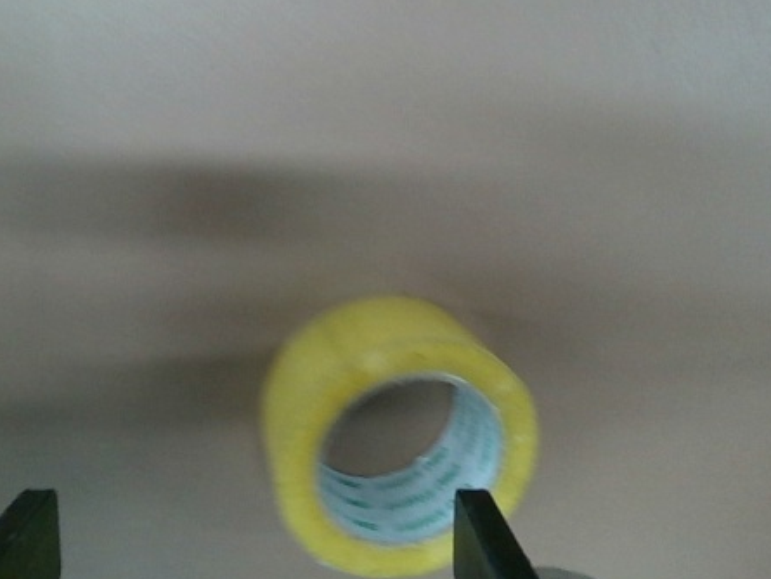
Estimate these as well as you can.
Should the end effector go left or right so it's aligned with the tape at pixel (373,527)? Right.
Estimate depth: the tape at pixel (373,527). Use inches. Round it. 11 inches.
